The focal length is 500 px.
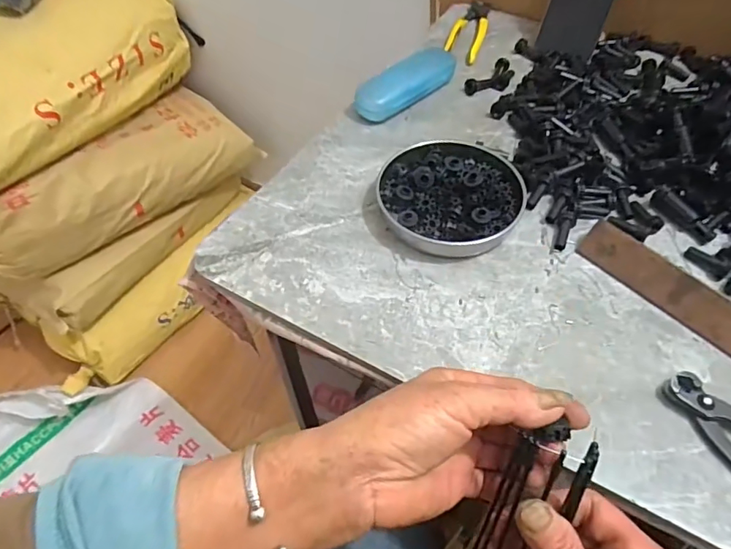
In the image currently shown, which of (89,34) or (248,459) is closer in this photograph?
(248,459)

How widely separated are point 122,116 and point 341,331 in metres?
0.908

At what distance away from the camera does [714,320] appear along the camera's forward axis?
1.306 ft

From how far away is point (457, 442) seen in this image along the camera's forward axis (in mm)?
240

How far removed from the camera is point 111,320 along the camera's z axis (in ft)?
3.830

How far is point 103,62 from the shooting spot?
3.309ft

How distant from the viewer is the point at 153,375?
1271 mm

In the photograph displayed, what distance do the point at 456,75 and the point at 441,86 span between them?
1.50 inches

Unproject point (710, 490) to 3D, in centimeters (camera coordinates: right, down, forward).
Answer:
(23.4, 14.6, 33.3)

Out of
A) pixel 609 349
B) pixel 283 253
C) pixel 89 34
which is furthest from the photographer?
pixel 89 34

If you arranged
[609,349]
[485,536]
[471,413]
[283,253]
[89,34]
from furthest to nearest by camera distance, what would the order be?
[89,34], [283,253], [609,349], [485,536], [471,413]

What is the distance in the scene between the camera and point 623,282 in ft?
1.445

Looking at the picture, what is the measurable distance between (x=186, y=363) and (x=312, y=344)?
3.145ft

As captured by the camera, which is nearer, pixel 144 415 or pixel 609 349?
pixel 609 349

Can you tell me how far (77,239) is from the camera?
1046 millimetres

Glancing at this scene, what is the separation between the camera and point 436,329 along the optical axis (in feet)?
1.367

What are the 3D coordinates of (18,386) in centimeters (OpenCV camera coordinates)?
(-90.9, 29.3, 135.6)

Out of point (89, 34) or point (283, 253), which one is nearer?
point (283, 253)

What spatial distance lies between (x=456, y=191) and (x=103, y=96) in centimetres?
85.2

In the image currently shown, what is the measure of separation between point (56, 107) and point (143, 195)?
0.235 metres

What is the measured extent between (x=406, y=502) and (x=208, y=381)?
1127 mm

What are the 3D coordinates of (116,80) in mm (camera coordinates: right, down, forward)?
(-504, -394, 1040)

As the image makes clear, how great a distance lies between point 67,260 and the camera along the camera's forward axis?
105.7cm
